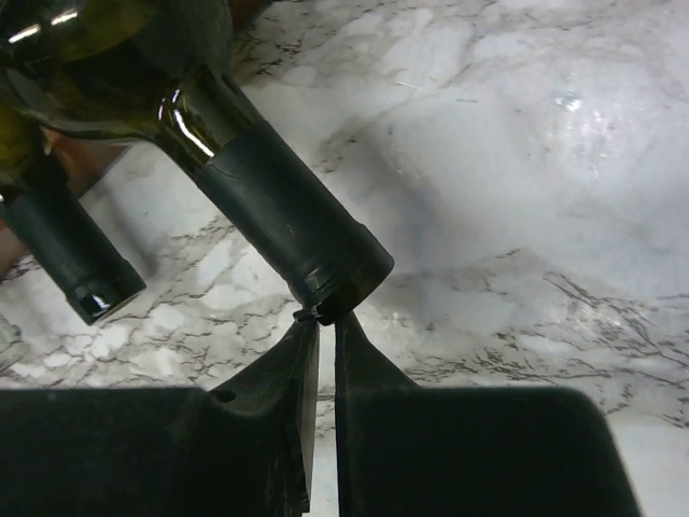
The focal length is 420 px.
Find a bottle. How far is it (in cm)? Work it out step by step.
Pixel: (44, 214)
Edges: (15, 235), (73, 196)
Size in the image = √((73 − 15)² + (235 − 196)²) = 70 px
Real size ≈ 2.8 cm
Depth = focal length × real size ÷ size in the image = 420 × 2.8 ÷ 70 = 16.8 cm
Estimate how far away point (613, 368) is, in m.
0.154
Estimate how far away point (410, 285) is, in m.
0.171
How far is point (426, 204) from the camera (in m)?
0.162
